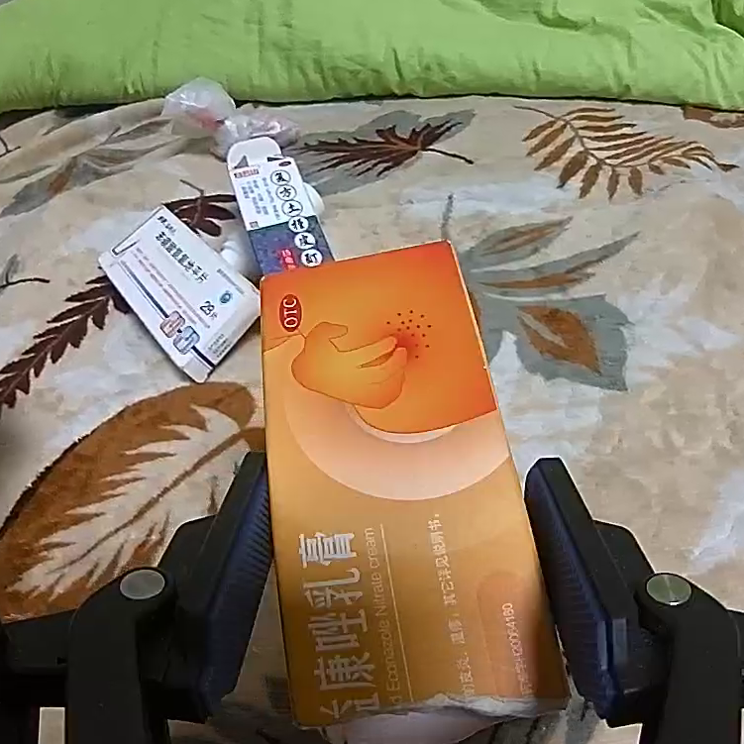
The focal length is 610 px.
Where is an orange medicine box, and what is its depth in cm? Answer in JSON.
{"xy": [413, 603], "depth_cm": 9.3}
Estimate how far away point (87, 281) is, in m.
0.33
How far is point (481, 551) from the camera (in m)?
0.10
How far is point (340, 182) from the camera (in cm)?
39.8
